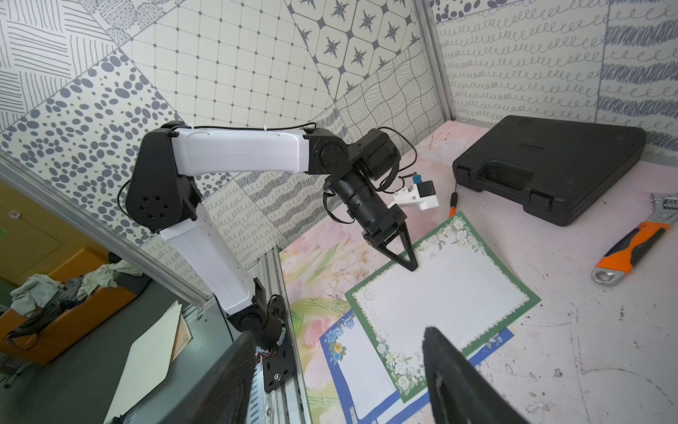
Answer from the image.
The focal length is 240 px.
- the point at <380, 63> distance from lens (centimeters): 68.6
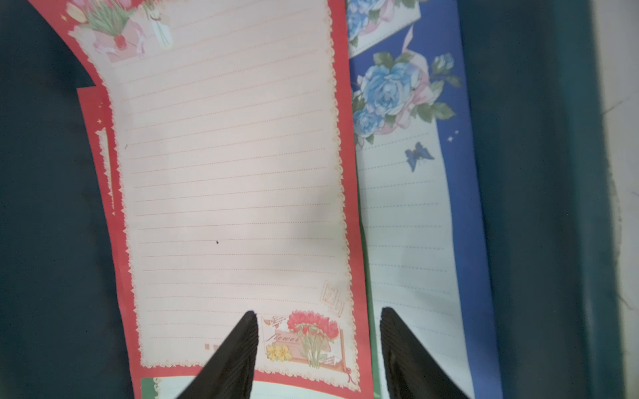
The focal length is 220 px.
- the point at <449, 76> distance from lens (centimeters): 8.9
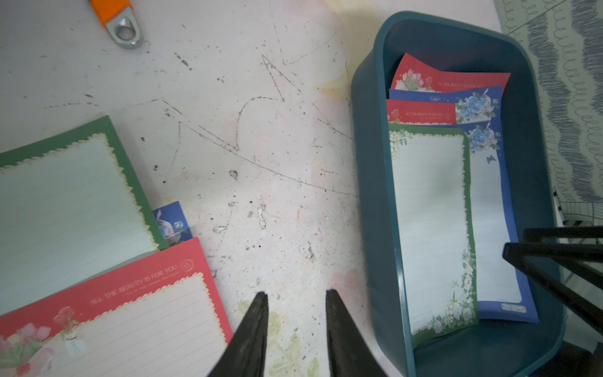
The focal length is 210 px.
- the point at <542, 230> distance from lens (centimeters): 21.4
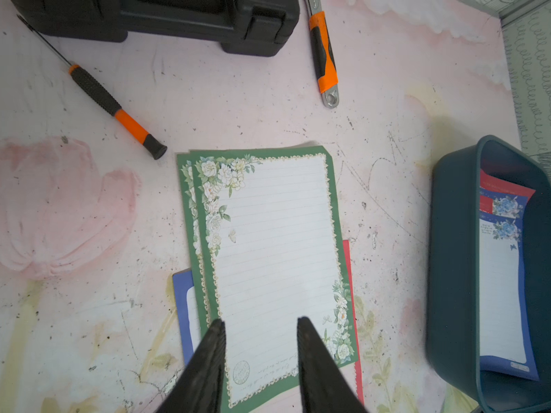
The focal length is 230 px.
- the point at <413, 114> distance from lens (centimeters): 39.5
